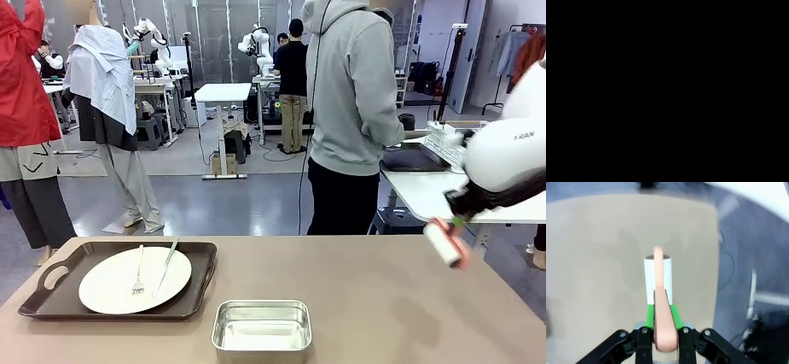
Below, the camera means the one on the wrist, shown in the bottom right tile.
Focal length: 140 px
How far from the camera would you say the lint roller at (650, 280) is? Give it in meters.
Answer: About 0.200 meters.
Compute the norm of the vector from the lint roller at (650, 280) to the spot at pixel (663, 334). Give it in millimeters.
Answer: Roughly 112 millimeters.
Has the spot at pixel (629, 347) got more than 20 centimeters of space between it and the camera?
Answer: No
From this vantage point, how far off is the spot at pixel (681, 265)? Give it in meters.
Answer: I'd estimate 0.369 meters.
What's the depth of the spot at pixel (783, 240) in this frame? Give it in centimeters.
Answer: 128.5 centimeters from the camera.
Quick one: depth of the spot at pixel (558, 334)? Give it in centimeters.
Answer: Somewhere near 31.3 centimeters.
